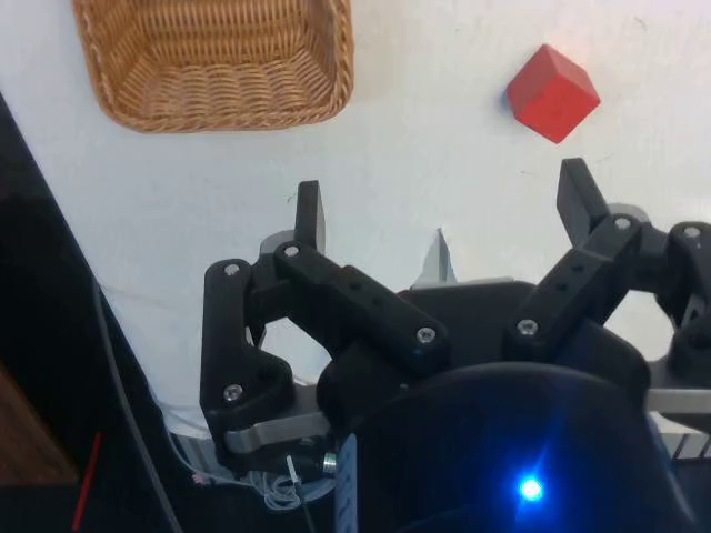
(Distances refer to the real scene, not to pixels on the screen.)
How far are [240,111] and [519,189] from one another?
28.6 centimetres

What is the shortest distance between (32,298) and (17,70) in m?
0.913

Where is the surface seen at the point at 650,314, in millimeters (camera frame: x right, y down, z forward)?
(349, 44, 812)

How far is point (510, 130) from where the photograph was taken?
61.6 centimetres

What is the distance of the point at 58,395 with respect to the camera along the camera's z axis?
3.883 ft

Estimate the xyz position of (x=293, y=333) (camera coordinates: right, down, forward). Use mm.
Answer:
(-77, 66, 807)

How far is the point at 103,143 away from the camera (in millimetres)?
618

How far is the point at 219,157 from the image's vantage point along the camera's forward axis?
63.1 cm

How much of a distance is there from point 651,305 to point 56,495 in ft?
3.076

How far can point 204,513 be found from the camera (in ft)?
3.592

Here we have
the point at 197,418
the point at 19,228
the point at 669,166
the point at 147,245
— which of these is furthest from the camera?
the point at 19,228

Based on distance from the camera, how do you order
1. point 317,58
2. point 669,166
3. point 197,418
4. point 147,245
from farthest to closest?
1. point 197,418
2. point 147,245
3. point 669,166
4. point 317,58

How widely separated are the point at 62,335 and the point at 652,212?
1119 millimetres

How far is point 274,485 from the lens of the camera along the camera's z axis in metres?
1.033

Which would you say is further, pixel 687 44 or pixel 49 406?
pixel 49 406

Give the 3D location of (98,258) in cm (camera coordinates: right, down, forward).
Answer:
(-27.5, -2.1, 72.1)

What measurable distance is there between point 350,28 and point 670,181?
14.39 inches

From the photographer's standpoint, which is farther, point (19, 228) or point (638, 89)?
point (19, 228)

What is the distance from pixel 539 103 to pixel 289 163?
0.764 ft

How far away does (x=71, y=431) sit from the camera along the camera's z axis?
3.783 ft

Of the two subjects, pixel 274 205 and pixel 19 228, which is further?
pixel 19 228

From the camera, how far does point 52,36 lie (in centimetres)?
54.5

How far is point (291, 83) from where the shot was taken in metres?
0.542
